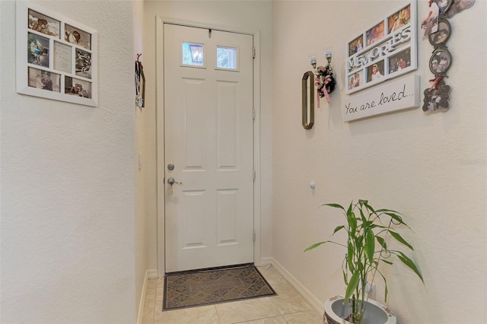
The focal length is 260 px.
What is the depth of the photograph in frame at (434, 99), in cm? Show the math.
Edge pixels: (423, 98), (450, 98)
Actual size ≈ 10.8 cm
Size in pixels = 450 - 423 = 27 px
Distance from the camera = focal length × actual size / size in pixels = 260 × 10.8 / 27 = 104.0 cm
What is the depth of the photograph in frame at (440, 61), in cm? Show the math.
Edge pixels: (440, 48), (440, 74)
Actual size ≈ 10.5 cm
Size in pixels = 74 - 48 = 26 px
Distance from the camera = focal length × actual size / size in pixels = 260 × 10.5 / 26 = 105.0 cm
